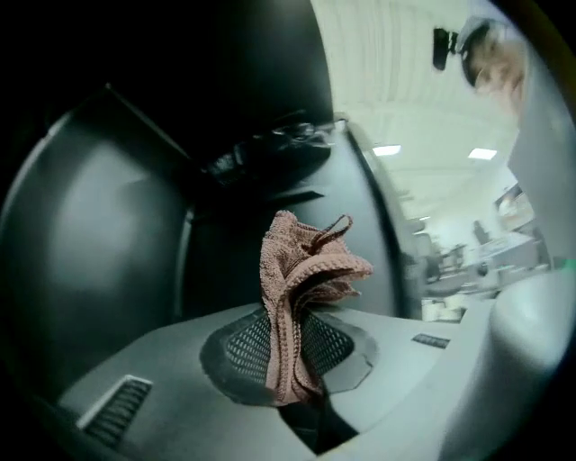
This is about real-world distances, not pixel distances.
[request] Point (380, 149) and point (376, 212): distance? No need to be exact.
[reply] Around 92 in.
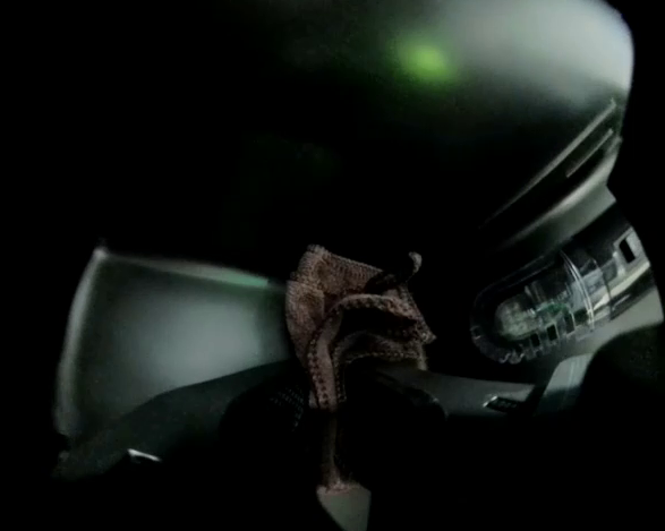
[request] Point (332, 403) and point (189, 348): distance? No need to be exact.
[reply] Around 3 in.
